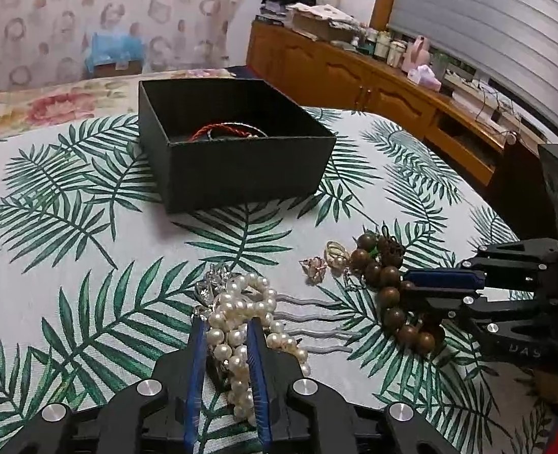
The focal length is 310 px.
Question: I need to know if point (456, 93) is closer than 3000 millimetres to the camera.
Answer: yes

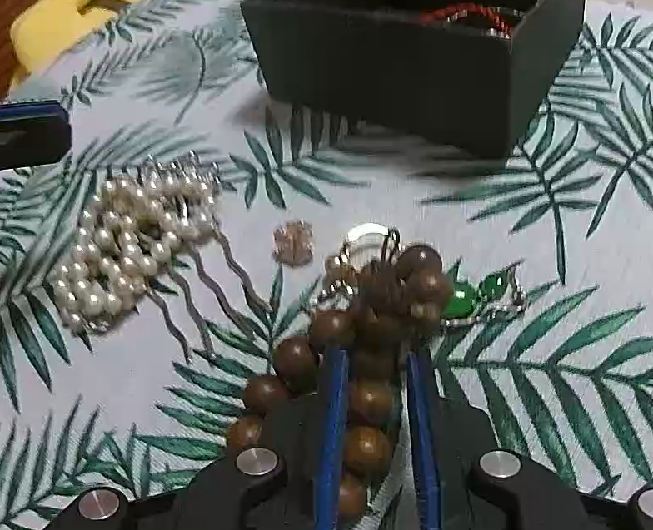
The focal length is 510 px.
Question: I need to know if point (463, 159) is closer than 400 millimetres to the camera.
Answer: yes

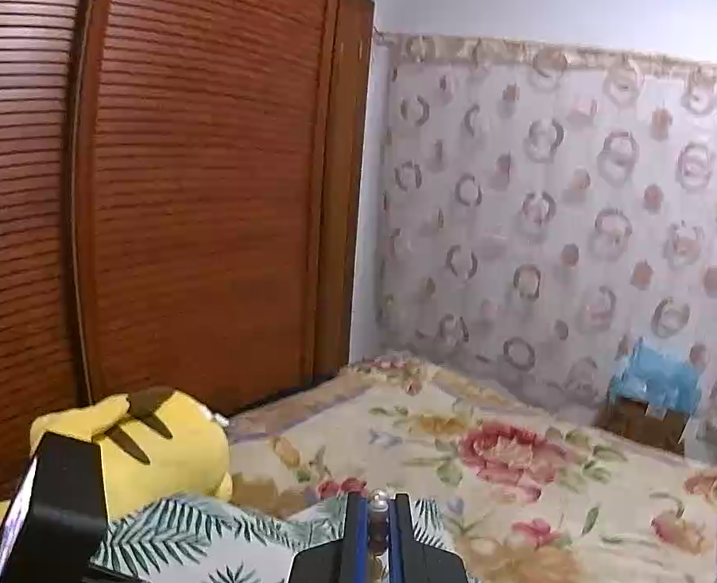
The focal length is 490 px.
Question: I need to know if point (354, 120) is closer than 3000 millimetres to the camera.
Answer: yes

